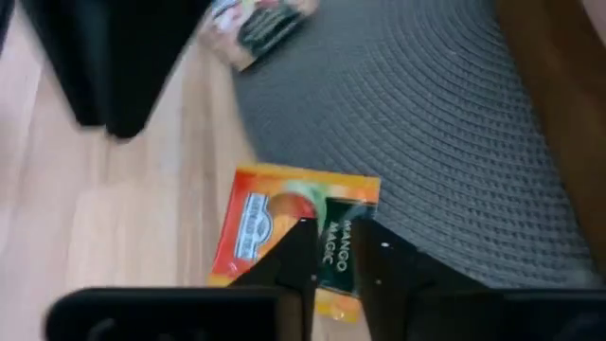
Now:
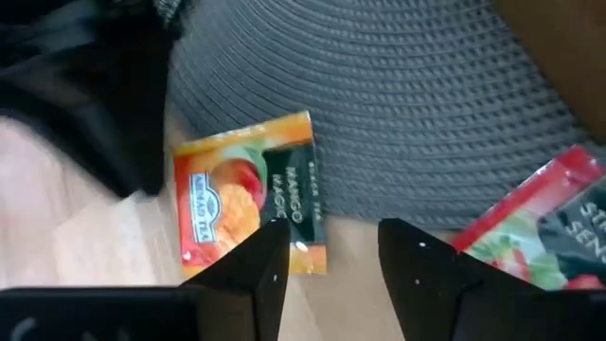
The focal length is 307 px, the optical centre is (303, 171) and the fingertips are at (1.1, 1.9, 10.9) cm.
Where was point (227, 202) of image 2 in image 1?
[279, 230]
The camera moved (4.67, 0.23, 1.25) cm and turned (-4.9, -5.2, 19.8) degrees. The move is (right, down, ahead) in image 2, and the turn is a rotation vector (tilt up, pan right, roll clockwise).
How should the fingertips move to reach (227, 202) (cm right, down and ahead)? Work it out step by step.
In image 1: (279, 230)
Lens distortion: small
With the camera's turn undone = (279, 230) rotated by (4.9, 5.2, -19.8) degrees = (323, 203)
Shift in x = 323 − 227 = 96 px
Pixels from centre = 323 − 303 = 20 px
Depth = (focal length × move right − pixels from centre × move ahead) / shift = (307 × 4.67 − 20 × 1.25) / 96 = (1433.69 − 25) / 96 = 1408.69 / 96 = 14.7 cm
Right of the camera = (x − centre x) × depth / focal length = (227 − 303) × 14.7 / 307 = -3.6 cm
Down from the camera = (y − centre y) × depth / focal length = (202 − 171) × 14.7 / 307 = 1.5 cm
From the fingertips = (right, down, depth) − fingertips = (-3.6, 1.5, 14.7) − (1.1, 1.9, 10.9) = (-4.7, -0.4, 3.8) cm
Between the fingers? no
